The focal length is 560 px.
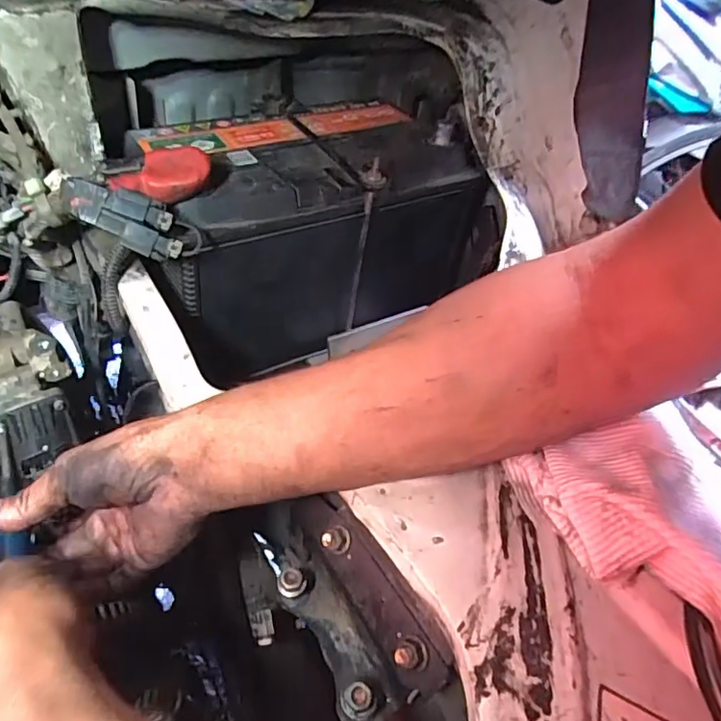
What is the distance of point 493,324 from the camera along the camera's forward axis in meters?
0.280

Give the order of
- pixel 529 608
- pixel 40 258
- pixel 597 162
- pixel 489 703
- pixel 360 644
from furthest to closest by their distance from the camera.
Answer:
pixel 597 162 > pixel 40 258 > pixel 360 644 > pixel 529 608 > pixel 489 703

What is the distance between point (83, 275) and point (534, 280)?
35.1 centimetres

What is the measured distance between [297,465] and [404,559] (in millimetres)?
69

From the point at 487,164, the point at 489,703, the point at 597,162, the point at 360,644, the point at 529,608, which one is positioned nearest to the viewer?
the point at 489,703

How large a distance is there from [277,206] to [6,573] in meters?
0.312

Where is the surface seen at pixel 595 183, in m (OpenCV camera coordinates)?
(0.190, -0.147, 0.483)

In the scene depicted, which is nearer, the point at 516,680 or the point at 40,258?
the point at 516,680

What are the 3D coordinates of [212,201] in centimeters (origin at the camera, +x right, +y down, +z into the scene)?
(-11.4, -12.2, 41.4)

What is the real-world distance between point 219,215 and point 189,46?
0.623 ft

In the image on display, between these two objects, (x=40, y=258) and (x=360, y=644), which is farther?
(x=40, y=258)

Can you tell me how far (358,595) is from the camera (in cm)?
30.0

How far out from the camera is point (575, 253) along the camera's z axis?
287 mm

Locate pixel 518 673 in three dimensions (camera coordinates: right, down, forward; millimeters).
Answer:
(65, 131, 243)

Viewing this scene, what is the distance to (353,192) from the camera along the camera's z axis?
461 millimetres

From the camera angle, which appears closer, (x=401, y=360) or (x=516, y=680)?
(x=516, y=680)

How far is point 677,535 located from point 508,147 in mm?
395

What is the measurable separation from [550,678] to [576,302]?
165mm

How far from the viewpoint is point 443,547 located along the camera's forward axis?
0.285 metres

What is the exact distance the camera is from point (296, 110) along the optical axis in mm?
542

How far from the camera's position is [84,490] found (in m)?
0.286

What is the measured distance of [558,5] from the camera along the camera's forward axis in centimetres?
48.8

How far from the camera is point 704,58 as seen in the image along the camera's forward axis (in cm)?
145.5
